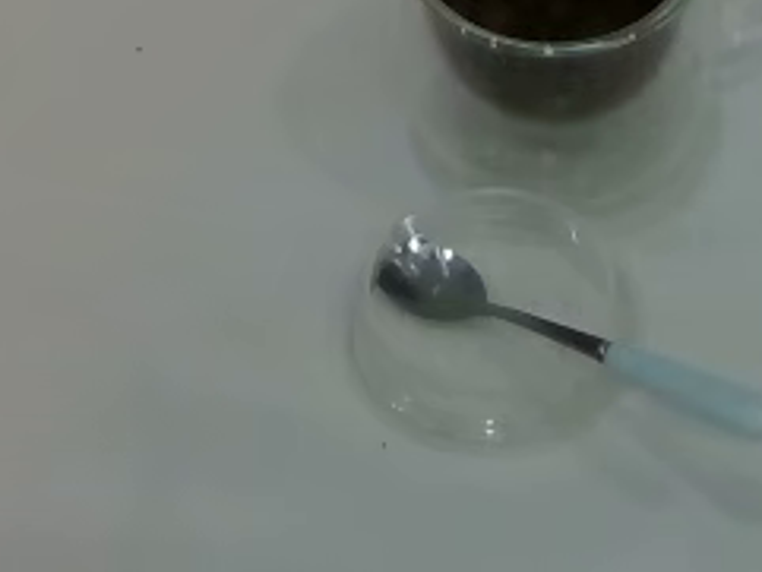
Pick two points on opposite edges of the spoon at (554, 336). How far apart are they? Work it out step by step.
Real size ≈ 12.5 cm
Opposite edges: (385, 253), (759, 438)
Size in the image = √((759 − 385)² + (438 − 253)²) = 417 px
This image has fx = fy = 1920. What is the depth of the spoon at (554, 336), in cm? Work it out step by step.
Distance from the camera = focal length × real size / size in the image = 1920 × 12.5 / 417 = 57.6 cm
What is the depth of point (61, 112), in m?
0.595
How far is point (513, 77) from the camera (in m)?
0.554
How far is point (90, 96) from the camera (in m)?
0.598
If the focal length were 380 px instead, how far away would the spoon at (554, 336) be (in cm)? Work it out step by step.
Distance from the camera = focal length × real size / size in the image = 380 × 12.5 / 417 = 11.4 cm
